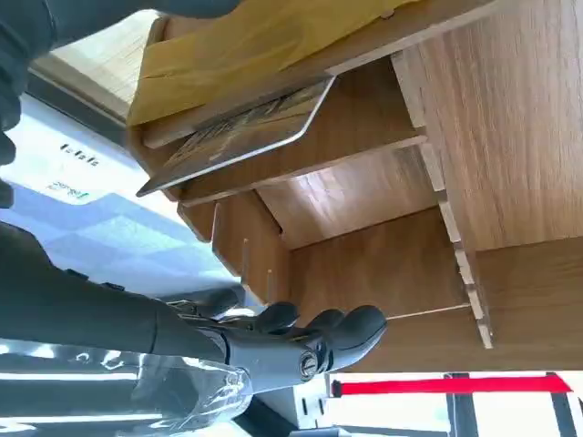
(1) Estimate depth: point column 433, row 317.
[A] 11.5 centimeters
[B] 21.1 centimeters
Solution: B
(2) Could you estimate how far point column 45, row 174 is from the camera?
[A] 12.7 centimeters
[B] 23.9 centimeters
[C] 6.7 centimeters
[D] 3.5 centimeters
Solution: B
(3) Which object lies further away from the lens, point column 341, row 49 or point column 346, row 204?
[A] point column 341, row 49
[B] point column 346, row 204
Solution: B
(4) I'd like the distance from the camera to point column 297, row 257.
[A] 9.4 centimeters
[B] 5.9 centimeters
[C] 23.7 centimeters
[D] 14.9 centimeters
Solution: C
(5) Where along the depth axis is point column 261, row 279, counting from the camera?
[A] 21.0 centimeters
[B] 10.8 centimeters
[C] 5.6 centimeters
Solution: A
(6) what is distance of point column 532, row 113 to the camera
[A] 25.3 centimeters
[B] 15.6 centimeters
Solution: B
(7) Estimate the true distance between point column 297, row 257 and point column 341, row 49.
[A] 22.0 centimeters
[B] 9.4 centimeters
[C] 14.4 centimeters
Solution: C
